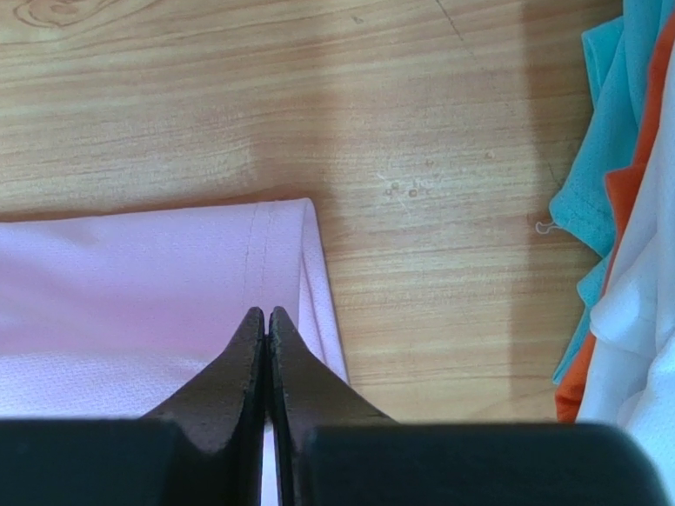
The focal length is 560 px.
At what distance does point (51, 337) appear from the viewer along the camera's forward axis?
21.4 centimetres

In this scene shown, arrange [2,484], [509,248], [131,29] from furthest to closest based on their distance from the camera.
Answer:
[509,248] → [131,29] → [2,484]

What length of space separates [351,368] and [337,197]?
7.3 centimetres

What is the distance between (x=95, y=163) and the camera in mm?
210

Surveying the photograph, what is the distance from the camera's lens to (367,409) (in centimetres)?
8.2

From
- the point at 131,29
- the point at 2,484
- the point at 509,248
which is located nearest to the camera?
the point at 2,484

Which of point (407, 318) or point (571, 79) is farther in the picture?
point (407, 318)

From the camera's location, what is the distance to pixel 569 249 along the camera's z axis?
0.735ft

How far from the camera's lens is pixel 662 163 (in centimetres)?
14.5

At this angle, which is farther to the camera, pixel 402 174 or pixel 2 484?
pixel 402 174

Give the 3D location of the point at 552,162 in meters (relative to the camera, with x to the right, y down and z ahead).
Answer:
(0.078, -0.033, 0.214)

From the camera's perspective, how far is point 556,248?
224mm

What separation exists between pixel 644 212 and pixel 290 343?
110 millimetres

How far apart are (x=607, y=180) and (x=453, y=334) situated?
8.4 cm

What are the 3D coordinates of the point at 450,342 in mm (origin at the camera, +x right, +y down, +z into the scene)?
(45, 37, 235)

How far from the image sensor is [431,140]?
0.691 feet

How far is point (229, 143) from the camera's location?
0.209 meters

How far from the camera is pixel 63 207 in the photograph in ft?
0.704

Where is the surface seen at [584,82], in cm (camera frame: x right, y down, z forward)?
(8.6, -6.0, 20.6)

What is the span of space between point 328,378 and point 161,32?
0.156 meters

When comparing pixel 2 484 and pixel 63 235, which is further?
pixel 63 235

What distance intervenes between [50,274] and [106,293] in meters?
0.025

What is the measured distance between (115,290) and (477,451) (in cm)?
20.4
